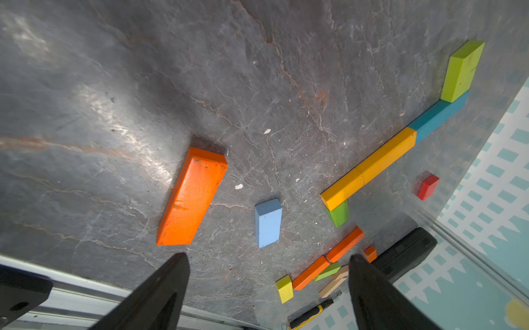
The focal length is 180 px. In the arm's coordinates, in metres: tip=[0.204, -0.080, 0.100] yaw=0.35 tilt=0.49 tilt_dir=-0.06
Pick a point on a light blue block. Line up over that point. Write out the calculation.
Light blue block: at (269, 211)
Where the gripper would land: (226, 173)
Offset right in the picture ≈ 0.038 m
Offset up in the picture ≈ -0.067 m
Picture right, in the arm's axes = (cos(yaw), sin(yaw)) = (cos(0.35), sin(0.35)) = (0.939, 0.343)
Picture up, in the arm's axes = (-sin(yaw), cos(yaw)) = (-0.343, 0.939)
Move = offset right * picture right + offset up * picture up = 0.038 * (0.939, 0.343) + (-0.067) * (-0.343, 0.939) = (0.059, -0.050) m
New position = tip + move = (0.204, -0.080) + (0.059, -0.050) = (0.263, -0.130) m
Length of the move = sqrt(0.059^2 + (-0.050)^2) = 0.077 m
Lined up to begin with (within 0.02 m)? 0.077 >= 0.02, so no
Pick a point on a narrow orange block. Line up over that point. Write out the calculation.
Narrow orange block: at (309, 274)
Where the gripper would land: (226, 173)
Offset right in the picture ≈ 0.131 m
Offset up in the picture ≈ -0.311 m
Picture right, in the arm's axes = (cos(yaw), sin(yaw)) = (cos(0.35), sin(0.35)) = (0.939, 0.343)
Picture up, in the arm's axes = (-sin(yaw), cos(yaw)) = (-0.343, 0.939)
Move = offset right * picture right + offset up * picture up = 0.131 * (0.939, 0.343) + (-0.311) * (-0.343, 0.939) = (0.230, -0.247) m
New position = tip + move = (0.204, -0.080) + (0.230, -0.247) = (0.434, -0.327) m
Length of the move = sqrt(0.230^2 + (-0.247)^2) = 0.338 m
Lined up to begin with (within 0.02 m)? 0.338 >= 0.02, so no
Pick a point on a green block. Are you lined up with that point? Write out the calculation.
Green block: at (463, 61)
Where the gripper would land: (226, 173)
Offset right in the picture ≈ 0.277 m
Offset up in the picture ≈ 0.054 m
Picture right, in the arm's axes = (cos(yaw), sin(yaw)) = (cos(0.35), sin(0.35)) = (0.939, 0.343)
Picture up, in the arm's axes = (-sin(yaw), cos(yaw)) = (-0.343, 0.939)
Move = offset right * picture right + offset up * picture up = 0.277 * (0.939, 0.343) + 0.054 * (-0.343, 0.939) = (0.242, 0.146) m
New position = tip + move = (0.204, -0.080) + (0.242, 0.146) = (0.446, 0.066) m
Length of the move = sqrt(0.242^2 + 0.146^2) = 0.283 m
Lined up (within 0.02 m)? 0.283 >= 0.02, so no
